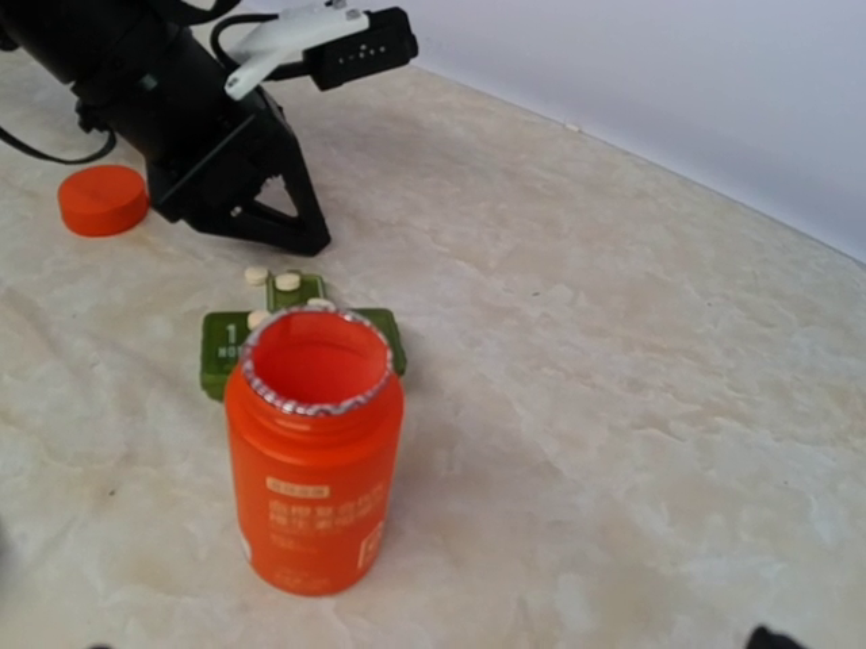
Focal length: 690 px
Making a collage where they overlap and the real depth order is kept, which of the white pill seen at [290, 280] or the orange bottle seen at [320, 386] goes in front?
the orange bottle

To look directly at the white pill seen at [290, 280], should a person facing the camera head-on turn left or right?
right

